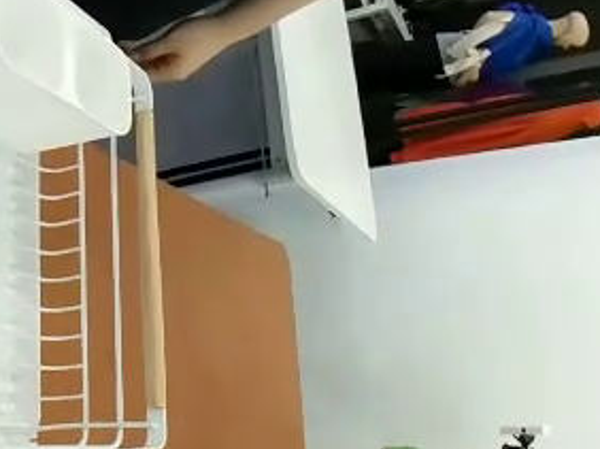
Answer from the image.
What depth does the camera see point (x=120, y=90) at in meters? Tell me briefly.
In camera coordinates, point (x=120, y=90) has a depth of 0.56 m.
Could you estimate how far point (x=588, y=177) is from the camera in meters? Tell me briefly.
The camera is separated from point (x=588, y=177) by 1.92 m.
Estimate the camera's range to point (x=324, y=371). Use meters. Tell me briefly.
From the viewpoint of this photo, point (x=324, y=371) is 2.01 m away.
Is point (x=398, y=103) farther from the camera than point (x=458, y=362), or is it the other way around? Tell me briefly.
Between point (x=398, y=103) and point (x=458, y=362), the greater distance from the camera belongs to point (x=398, y=103).
Of point (x=1, y=147) and point (x=581, y=424), which is a longer way from the camera? Tell me briefly.
Of point (x=1, y=147) and point (x=581, y=424), the more distant from the viewpoint is point (x=581, y=424).
